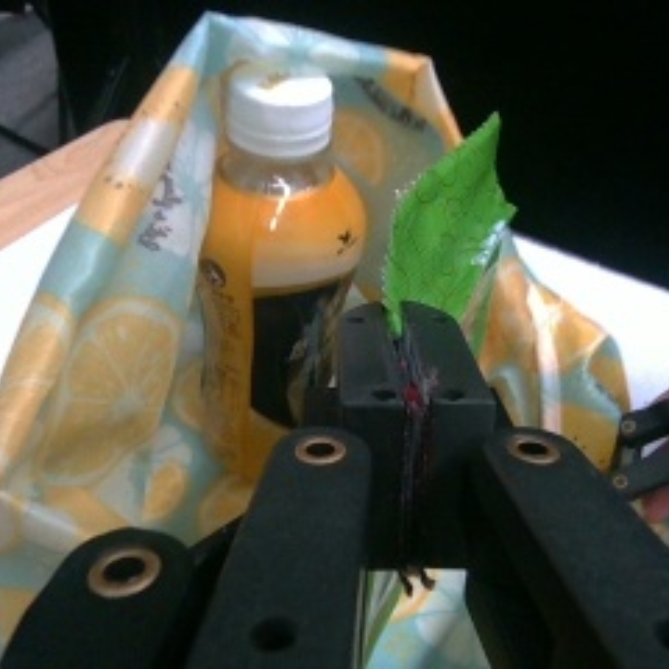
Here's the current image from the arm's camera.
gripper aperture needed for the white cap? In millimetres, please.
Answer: 29 millimeters.
